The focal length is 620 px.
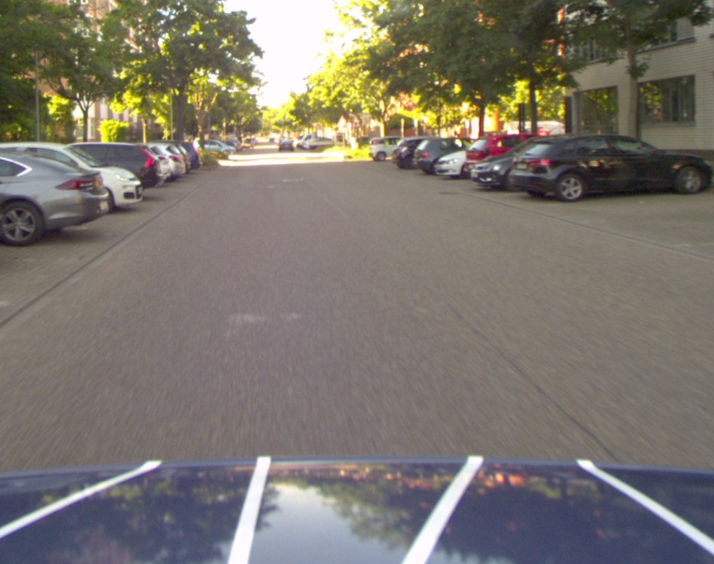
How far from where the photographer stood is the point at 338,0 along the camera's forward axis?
40660 millimetres

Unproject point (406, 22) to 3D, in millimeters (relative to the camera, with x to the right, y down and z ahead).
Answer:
(2563, -13729, 31994)

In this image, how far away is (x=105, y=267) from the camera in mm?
8288

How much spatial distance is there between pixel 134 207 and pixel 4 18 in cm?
1374

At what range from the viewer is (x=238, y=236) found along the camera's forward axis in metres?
10.7

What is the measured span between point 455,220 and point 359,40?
31.9 meters

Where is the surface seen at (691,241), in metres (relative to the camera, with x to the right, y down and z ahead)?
(4.71, -0.69, 9.93)

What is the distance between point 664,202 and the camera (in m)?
14.1

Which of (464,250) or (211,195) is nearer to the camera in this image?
(464,250)

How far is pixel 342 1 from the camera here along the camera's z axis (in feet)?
134

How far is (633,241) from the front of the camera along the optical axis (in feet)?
32.7

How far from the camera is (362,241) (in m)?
9.83

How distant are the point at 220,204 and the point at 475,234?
298 inches

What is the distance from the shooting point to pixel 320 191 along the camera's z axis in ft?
60.4

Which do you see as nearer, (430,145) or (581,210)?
(581,210)

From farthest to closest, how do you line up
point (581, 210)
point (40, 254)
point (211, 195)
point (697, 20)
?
point (697, 20), point (211, 195), point (581, 210), point (40, 254)

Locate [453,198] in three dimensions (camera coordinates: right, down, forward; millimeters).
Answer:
(2335, -2156, 16334)

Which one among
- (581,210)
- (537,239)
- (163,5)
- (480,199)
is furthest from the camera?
(163,5)

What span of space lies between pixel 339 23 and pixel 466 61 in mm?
20472

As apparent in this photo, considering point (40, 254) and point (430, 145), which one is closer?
point (40, 254)

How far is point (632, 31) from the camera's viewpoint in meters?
25.2

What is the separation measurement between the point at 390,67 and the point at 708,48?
14.5m

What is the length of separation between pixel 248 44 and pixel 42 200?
25515 millimetres
